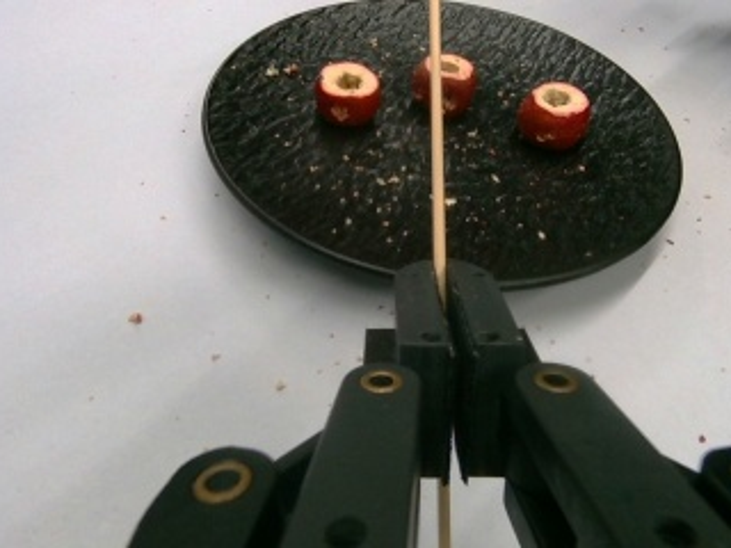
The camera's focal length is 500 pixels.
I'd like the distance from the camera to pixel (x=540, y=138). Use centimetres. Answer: 21.8 centimetres.
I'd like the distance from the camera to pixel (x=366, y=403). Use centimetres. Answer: 6.7 centimetres.
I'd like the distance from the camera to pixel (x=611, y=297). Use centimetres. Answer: 18.5 centimetres.
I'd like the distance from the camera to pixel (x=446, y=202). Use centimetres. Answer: 20.0 centimetres.
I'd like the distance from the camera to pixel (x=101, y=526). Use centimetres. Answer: 13.2 centimetres.
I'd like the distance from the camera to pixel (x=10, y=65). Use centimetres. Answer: 26.3 centimetres.
